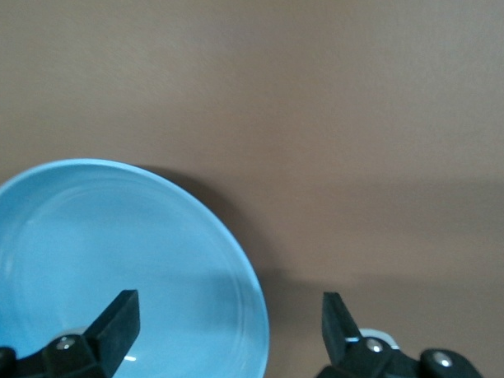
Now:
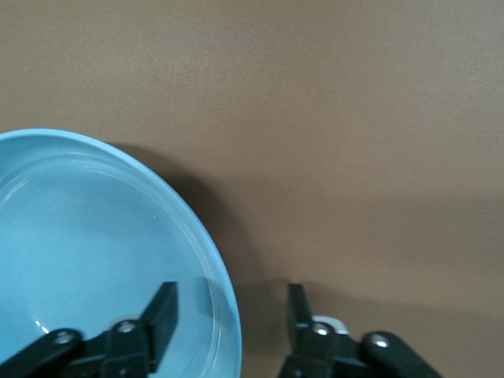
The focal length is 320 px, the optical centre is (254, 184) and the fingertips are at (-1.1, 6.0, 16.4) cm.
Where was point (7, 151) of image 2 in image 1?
[47, 177]
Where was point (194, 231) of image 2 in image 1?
[216, 232]
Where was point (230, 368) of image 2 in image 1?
[258, 346]
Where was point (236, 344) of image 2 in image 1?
[264, 323]
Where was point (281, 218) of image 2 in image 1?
[295, 215]
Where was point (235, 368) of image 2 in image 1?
[263, 347]
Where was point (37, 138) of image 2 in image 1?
[75, 166]
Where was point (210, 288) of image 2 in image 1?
[233, 277]
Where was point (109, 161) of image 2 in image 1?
[138, 181]
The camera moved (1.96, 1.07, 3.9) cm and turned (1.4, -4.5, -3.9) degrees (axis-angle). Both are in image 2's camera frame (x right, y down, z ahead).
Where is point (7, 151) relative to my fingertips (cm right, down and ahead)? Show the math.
In image 1: (47, 177)
Lens distortion: small
Without the rotation = (47, 177) rotated by (-1.4, 4.5, 3.9) degrees = (82, 172)
Parallax in x = 82 - 7 = 75 px
Pixels from centre = 82 - 254 = -172 px
Depth = (focal length * move right - pixels from centre * move ahead) / parallax = (320 * 1.96 - (-172) * 3.9) / 75 = (627.2 - (-670.8)) / 75 = 1298 / 75 = 17.3 cm
Right of the camera = (x - centre x) * depth / focal length = (7 - 254) * 17.3 / 320 = -13.4 cm
Down from the camera = (y - centre y) * depth / focal length = (151 - 184) * 17.3 / 320 = -1.8 cm
Offset = (right, down, depth) - fingertips = (-13.4, -1.8, 17.3) - (-1.1, 6.0, 16.4) = (-12.3, -7.8, 0.9) cm
Between the fingers? no
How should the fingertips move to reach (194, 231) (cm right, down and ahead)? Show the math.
In image 1: (216, 232)
Lens distortion: small
Without the rotation = (216, 232) rotated by (-1.4, 4.5, 3.9) degrees = (238, 238)
Parallax in x = 238 - 194 = 44 px
Pixels from centre = 238 - 254 = -16 px
Depth = (focal length * move right - pixels from centre * move ahead) / parallax = (320 * 1.96 - (-16) * 3.9) / 44 = (627.2 - (-62.4)) / 44 = 689.6 / 44 = 15.7 cm
Right of the camera = (x - centre x) * depth / focal length = (194 - 254) * 15.7 / 320 = -2.9 cm
Down from the camera = (y - centre y) * depth / focal length = (231 - 184) * 15.7 / 320 = 2.3 cm
Offset = (right, down, depth) - fingertips = (-2.9, 2.3, 15.7) - (-1.1, 6.0, 16.4) = (-1.8, -3.7, -0.7) cm
Between the fingers? no
